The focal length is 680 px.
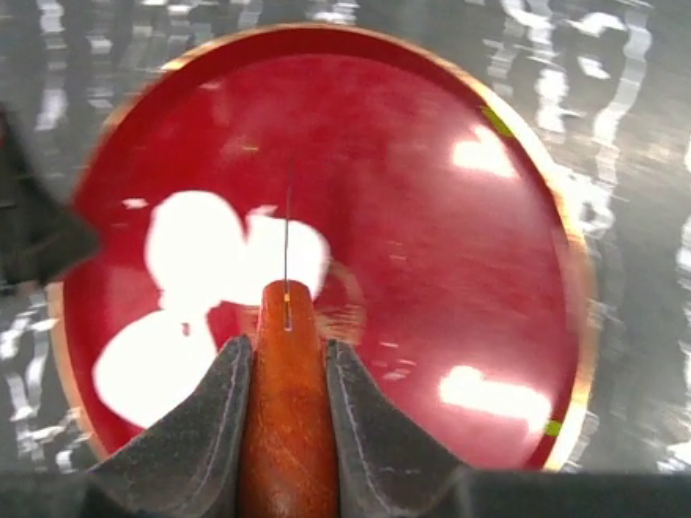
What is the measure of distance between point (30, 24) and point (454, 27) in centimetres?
27.0

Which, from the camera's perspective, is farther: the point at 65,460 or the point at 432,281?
the point at 65,460

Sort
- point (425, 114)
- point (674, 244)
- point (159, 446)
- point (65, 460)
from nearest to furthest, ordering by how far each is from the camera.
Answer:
point (159, 446)
point (674, 244)
point (425, 114)
point (65, 460)

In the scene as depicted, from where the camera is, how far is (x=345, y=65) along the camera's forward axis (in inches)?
14.35

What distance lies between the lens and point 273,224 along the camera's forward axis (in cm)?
38.2

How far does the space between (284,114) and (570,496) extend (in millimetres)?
357

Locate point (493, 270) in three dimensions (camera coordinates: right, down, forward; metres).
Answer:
(0.074, 0.006, 0.349)

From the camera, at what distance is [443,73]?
33.4 centimetres

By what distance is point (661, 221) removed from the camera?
0.329 meters

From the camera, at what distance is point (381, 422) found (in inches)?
3.82

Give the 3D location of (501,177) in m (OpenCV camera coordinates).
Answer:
(0.077, -0.041, 0.345)

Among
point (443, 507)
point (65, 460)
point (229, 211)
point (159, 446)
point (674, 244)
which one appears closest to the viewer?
point (443, 507)

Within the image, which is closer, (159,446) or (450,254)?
(159,446)

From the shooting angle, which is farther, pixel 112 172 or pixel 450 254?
pixel 112 172

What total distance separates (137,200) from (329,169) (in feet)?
0.405

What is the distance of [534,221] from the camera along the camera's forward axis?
341 millimetres

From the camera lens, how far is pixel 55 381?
0.440 metres

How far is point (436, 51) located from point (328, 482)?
0.973 feet

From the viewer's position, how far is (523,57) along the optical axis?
341 mm

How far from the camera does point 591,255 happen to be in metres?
0.338

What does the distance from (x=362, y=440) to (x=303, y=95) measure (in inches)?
12.02

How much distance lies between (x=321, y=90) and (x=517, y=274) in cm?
14.1

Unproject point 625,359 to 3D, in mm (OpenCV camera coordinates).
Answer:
(135, 49, 337)
